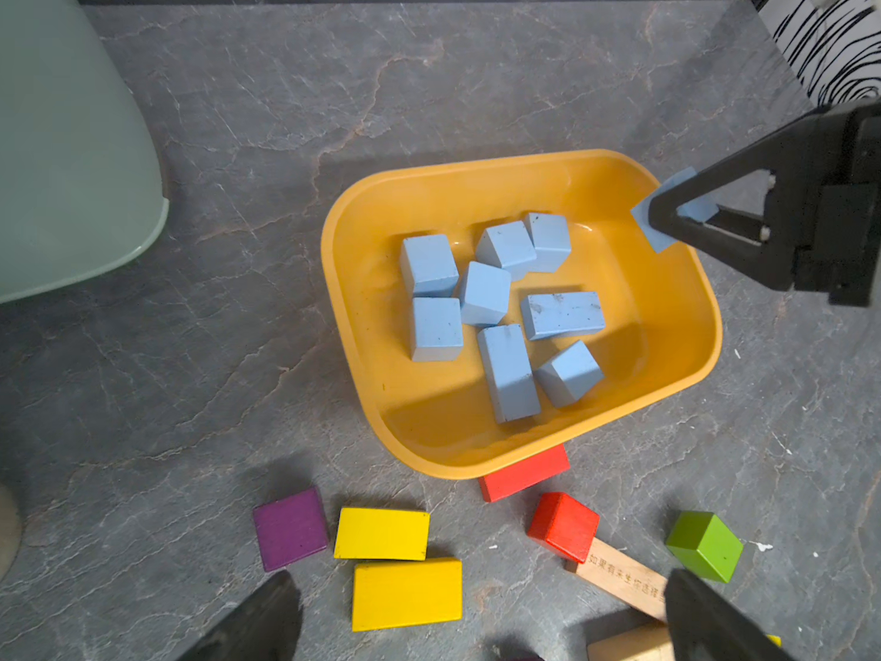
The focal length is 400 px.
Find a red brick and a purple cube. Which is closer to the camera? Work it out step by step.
Red brick: pixel (522, 477), depth ~ 25.2 cm
Purple cube: pixel (291, 530), depth ~ 19.3 cm
Comparison: 19.3 < 25.2
Closer: purple cube
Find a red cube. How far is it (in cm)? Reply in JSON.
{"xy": [561, 524], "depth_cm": 23.5}
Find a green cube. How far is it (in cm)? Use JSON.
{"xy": [704, 548], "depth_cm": 26.0}
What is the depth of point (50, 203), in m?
0.167
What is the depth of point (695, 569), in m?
0.276
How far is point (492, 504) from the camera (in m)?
0.256
